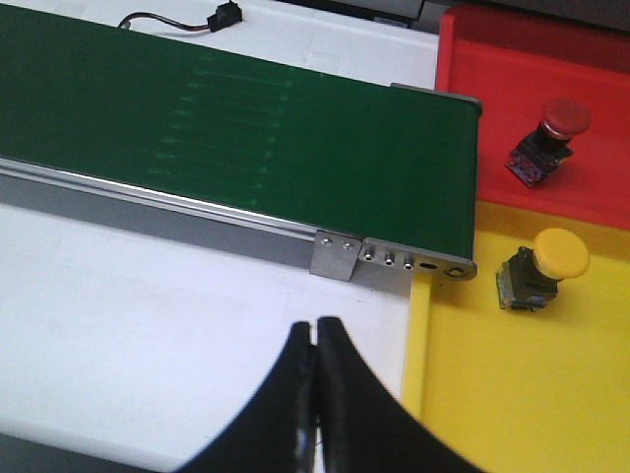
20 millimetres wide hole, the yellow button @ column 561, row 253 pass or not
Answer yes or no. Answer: no
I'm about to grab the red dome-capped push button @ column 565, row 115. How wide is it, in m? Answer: 0.037 metres
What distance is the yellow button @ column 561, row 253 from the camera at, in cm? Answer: 33.2 centimetres
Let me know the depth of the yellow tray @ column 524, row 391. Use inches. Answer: 14.1 inches
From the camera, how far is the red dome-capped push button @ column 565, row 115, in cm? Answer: 39.4 centimetres
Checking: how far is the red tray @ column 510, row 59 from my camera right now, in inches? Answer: 21.3 inches
